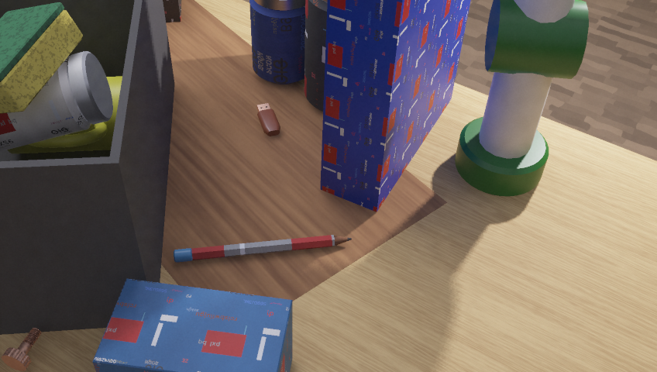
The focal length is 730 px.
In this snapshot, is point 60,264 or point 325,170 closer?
point 60,264

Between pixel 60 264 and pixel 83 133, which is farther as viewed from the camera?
pixel 83 133

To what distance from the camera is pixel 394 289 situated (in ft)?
1.920

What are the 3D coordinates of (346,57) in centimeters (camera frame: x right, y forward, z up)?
(1.4, 54.7, 9.7)

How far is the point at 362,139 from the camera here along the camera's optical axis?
1.946 ft

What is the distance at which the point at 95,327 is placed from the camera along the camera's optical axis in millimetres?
548

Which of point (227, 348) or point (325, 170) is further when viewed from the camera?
point (325, 170)

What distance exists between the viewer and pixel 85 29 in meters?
0.699

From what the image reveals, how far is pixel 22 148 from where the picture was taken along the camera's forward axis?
647 mm

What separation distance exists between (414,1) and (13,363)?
38.4 cm

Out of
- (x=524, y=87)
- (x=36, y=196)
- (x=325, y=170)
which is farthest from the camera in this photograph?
(x=325, y=170)

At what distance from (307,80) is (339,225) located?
0.171 m

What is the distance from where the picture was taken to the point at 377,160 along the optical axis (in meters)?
0.600

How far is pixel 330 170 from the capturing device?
63.7 cm

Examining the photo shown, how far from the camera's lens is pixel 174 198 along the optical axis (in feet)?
2.123

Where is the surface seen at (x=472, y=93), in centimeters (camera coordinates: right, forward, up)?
(15.2, 76.9, 9.8)

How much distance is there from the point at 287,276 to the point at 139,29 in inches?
8.82

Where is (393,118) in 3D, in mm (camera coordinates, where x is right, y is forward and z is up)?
(52, 582, 54)

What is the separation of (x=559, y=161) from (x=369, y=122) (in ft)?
0.746

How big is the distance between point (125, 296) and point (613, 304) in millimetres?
378

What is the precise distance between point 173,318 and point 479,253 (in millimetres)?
271

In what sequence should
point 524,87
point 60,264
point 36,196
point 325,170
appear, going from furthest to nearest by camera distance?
point 325,170
point 524,87
point 60,264
point 36,196

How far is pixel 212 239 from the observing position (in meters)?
0.615
